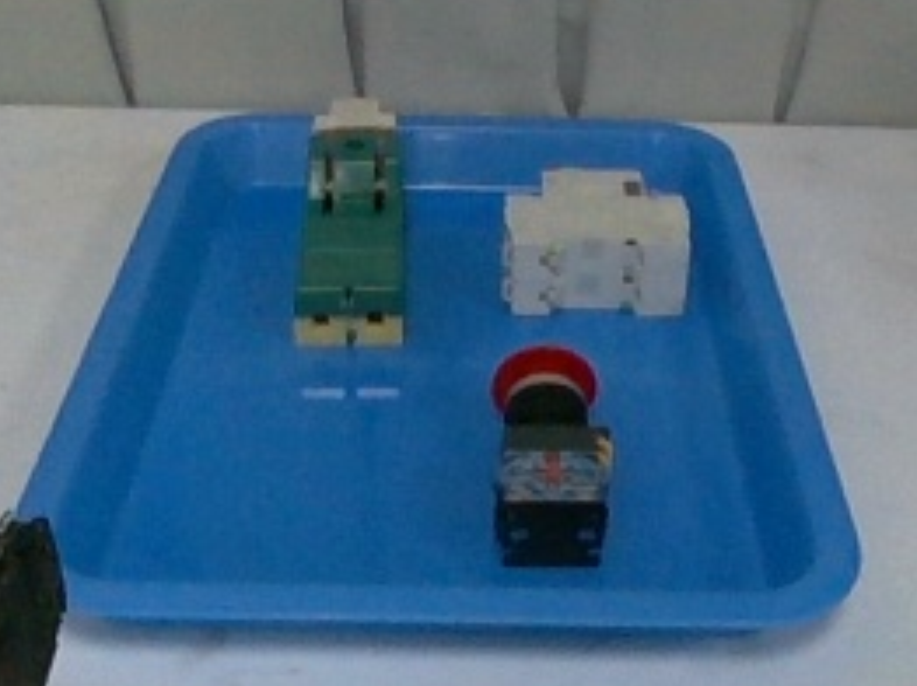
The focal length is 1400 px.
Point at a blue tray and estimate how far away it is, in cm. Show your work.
Location: (239, 474)
Edges: (77, 367), (801, 379)
Size in pixels = √((801 − 77)² + (379 − 367)²) = 724 px
Actual size ≈ 25.8 cm
Depth = focal length × actual size ÷ size in pixels = 1400 × 25.8 ÷ 724 = 49.9 cm
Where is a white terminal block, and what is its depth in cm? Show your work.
Location: (603, 243)
Edges: (504, 240), (686, 244)
Size in pixels = √((686 − 504)² + (244 − 240)²) = 182 px
Actual size ≈ 7.5 cm
Depth = focal length × actual size ÷ size in pixels = 1400 × 7.5 ÷ 182 = 57.7 cm
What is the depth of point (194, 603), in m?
0.409
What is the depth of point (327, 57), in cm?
71.3
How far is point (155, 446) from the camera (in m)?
0.508
